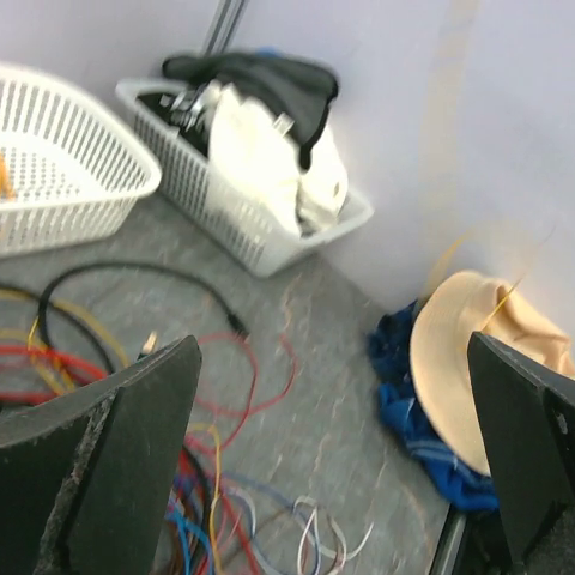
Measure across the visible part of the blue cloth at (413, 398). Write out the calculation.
Actual size ≈ 25.4 cm
Endpoints: (380, 321), (461, 509)
Size in the image = sqrt((461 - 380)^2 + (509 - 321)^2) = 205 px
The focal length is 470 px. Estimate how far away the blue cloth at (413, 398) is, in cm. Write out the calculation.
Depth = focal length * actual size / size in the image = 470 * 25.4 / 205 = 58.2 cm
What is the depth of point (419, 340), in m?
0.605
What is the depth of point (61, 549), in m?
0.075
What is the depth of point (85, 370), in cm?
41.0
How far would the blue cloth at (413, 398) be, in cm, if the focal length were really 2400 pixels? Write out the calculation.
Depth = focal length * actual size / size in the image = 2400 * 25.4 / 205 = 297.4 cm
